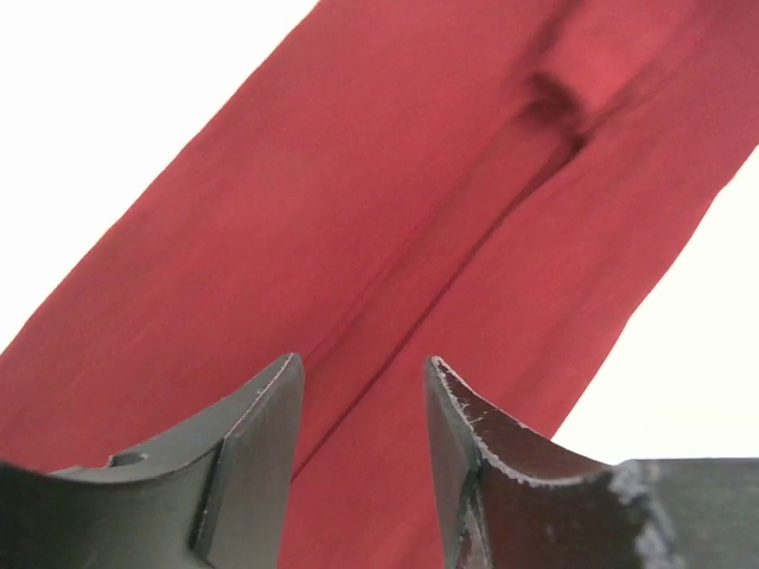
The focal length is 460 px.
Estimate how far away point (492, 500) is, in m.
0.062
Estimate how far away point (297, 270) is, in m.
0.236
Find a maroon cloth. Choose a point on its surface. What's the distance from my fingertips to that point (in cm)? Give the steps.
Where the fingertips would meet: at (361, 364), depth ≈ 14.8 cm
Maroon cloth: at (465, 180), depth ≈ 25.6 cm
Ahead = object depth - fingertip depth = 25.6 - 14.8 = 10.8 cm
Right of the fingertips ≈ 5.1 cm
Down from the fingertips ≈ -8.4 cm
Straight-line distance = √(ahead² + right² + down²) = √(10.8² + 5.1² + (-8.4)²) = 14.6 cm
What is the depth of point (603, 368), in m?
0.272
